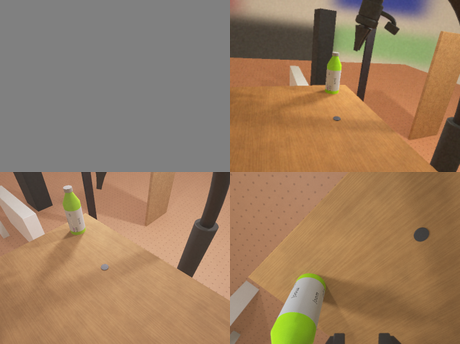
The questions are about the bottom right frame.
you're the gripper. is the bottle less than 0.08m from your fingertips? Answer yes or no. -> No
you're the gripper. is the coin less than 0.15m from your fingertips? Answer yes or no. -> No
